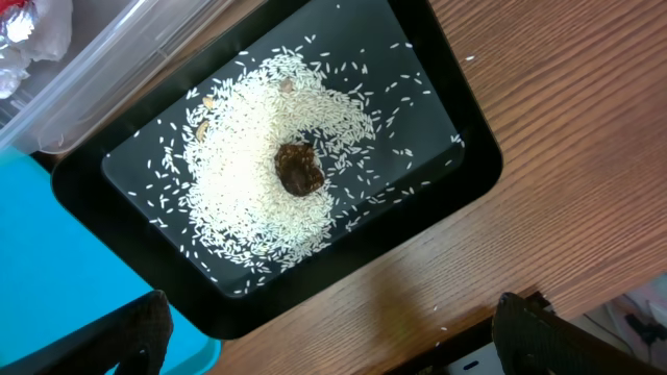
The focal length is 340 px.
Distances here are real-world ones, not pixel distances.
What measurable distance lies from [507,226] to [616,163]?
107 millimetres

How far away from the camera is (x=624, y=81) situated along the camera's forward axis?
10.53 inches

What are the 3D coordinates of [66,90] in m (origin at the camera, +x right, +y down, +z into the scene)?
(-0.120, -0.044, 0.152)

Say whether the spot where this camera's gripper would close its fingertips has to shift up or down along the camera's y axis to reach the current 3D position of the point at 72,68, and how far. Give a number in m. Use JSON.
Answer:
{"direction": "up", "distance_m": 0.086}

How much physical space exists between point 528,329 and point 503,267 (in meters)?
0.280

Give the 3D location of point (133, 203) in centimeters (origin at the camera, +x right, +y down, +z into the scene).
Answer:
(-16.1, 1.4, 27.4)

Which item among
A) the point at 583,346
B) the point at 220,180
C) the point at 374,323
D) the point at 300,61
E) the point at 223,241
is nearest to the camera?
the point at 583,346

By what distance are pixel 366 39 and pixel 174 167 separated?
175 mm

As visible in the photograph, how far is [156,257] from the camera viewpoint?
10.87 inches

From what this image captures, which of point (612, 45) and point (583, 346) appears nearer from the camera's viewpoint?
point (583, 346)

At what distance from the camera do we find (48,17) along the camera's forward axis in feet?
0.622

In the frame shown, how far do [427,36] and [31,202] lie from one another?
0.327 meters

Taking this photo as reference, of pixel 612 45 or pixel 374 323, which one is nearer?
pixel 612 45

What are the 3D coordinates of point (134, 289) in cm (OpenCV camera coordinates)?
(-17.7, 9.3, 30.4)

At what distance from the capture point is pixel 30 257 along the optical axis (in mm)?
285

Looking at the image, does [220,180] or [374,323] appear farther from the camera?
[374,323]

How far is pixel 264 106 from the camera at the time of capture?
25.2 centimetres

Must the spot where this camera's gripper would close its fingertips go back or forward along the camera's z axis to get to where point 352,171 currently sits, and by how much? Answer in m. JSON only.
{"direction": "forward", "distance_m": 0.181}

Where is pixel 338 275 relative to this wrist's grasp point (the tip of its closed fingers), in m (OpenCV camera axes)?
(0.006, 0.038, 0.182)

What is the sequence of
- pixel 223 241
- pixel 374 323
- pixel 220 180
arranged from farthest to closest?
pixel 374 323, pixel 223 241, pixel 220 180

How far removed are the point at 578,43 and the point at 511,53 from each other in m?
0.053

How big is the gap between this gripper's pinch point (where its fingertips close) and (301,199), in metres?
0.189

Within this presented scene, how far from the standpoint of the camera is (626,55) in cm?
26.0

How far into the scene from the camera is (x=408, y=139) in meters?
0.270

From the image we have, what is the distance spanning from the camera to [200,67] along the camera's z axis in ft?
0.749

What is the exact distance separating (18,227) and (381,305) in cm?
32.4

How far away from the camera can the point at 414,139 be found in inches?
10.64
